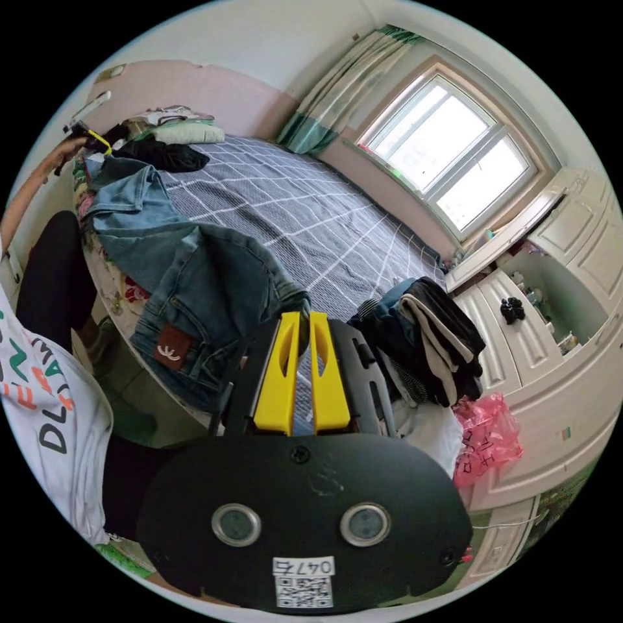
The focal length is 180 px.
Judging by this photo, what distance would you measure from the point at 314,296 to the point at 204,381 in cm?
35.9

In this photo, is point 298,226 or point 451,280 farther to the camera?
point 451,280

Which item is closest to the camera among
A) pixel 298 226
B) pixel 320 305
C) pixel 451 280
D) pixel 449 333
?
pixel 449 333

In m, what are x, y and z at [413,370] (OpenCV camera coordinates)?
(0.251, 0.138, 0.406)

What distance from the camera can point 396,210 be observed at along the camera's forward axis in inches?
62.93

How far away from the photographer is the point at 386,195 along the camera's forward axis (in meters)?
1.551

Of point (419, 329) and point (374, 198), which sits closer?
point (419, 329)

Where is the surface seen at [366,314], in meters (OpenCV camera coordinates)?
(0.141, -0.003, 0.463)

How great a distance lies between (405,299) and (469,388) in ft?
0.934

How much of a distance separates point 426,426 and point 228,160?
1.323 m

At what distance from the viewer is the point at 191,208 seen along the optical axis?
406 millimetres

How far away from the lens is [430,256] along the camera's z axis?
1.661m

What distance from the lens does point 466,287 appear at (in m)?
1.193

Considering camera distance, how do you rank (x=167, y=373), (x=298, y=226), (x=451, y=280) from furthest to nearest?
(x=451, y=280)
(x=298, y=226)
(x=167, y=373)

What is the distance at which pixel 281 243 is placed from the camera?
547mm

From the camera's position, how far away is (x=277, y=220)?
1.994ft

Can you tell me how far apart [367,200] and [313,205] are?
111.2 cm

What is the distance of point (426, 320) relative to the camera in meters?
0.325

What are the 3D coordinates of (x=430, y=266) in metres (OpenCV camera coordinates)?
(1.171, -0.489, 1.559)

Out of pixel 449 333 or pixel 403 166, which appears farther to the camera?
pixel 403 166

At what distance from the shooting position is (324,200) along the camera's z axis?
0.970m

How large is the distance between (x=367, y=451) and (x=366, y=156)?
7.148 ft

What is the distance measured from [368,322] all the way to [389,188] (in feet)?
5.873
